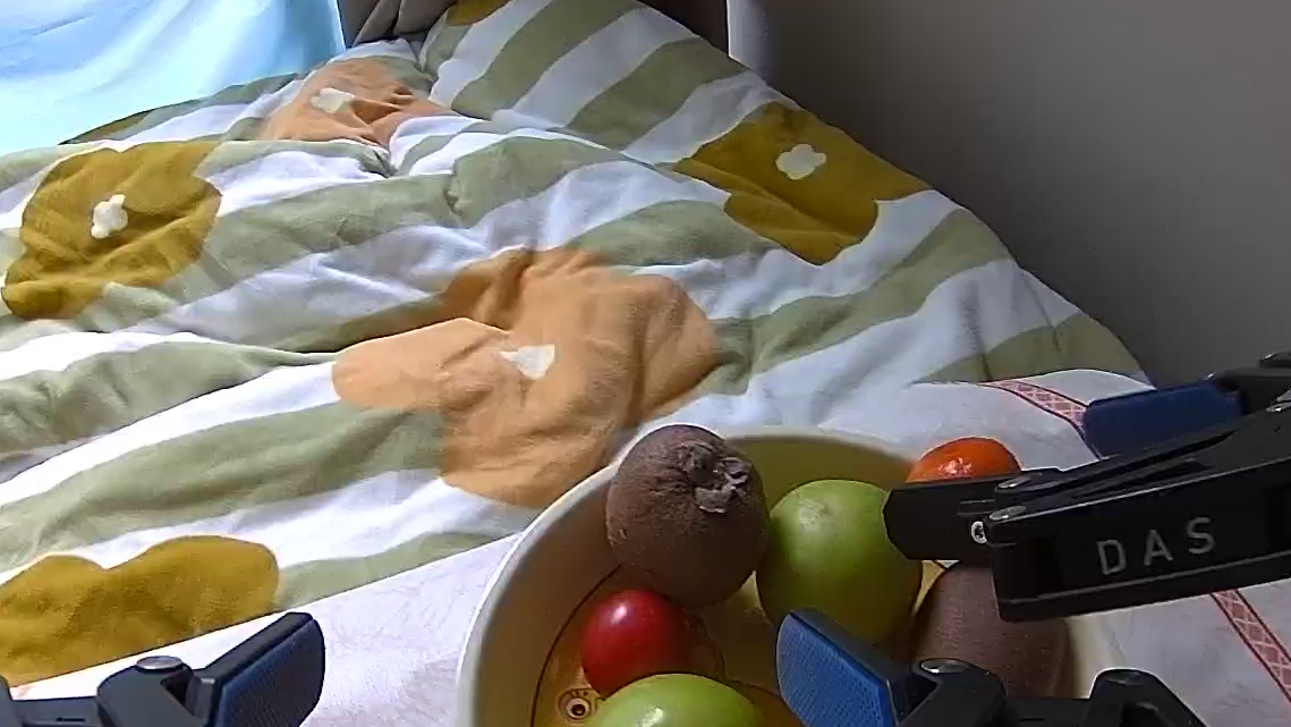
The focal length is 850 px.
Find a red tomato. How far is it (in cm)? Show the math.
Location: (635, 635)
Opposite edges: (580, 653), (690, 620)
Size in pixels = √((690 - 580)² + (653 - 620)²) = 115 px
Physical size ≈ 3.3 cm
Distance = focal length · physical size / size in pixels = 850 · 3.3 / 115 = 24.4 cm
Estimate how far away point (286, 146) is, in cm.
75.9
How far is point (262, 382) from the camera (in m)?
0.60
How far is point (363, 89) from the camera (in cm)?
96.6
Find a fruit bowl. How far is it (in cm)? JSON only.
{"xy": [521, 707], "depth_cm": 23.4}
